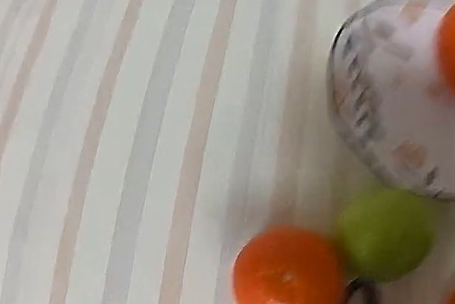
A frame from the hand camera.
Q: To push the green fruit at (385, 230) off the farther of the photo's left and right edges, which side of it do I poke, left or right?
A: right
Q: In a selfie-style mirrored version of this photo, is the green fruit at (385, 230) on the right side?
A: no
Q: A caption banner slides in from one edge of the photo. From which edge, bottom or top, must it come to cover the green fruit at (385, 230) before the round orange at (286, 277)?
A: top
